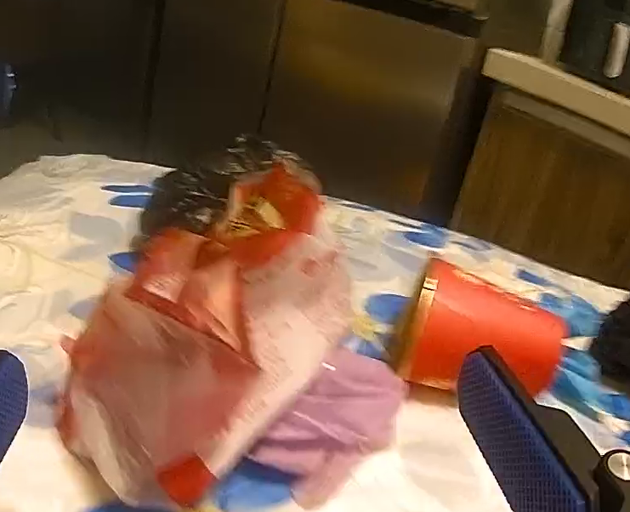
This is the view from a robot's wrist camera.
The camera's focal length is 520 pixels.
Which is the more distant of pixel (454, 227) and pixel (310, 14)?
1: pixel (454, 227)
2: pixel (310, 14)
1

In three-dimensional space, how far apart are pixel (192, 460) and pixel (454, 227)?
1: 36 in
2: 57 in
1

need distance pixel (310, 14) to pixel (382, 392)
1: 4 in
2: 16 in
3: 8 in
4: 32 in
4

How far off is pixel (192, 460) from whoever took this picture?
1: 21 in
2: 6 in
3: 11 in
2

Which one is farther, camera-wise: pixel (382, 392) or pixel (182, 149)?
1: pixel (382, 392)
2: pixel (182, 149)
2

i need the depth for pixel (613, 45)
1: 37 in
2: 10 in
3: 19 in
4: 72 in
1

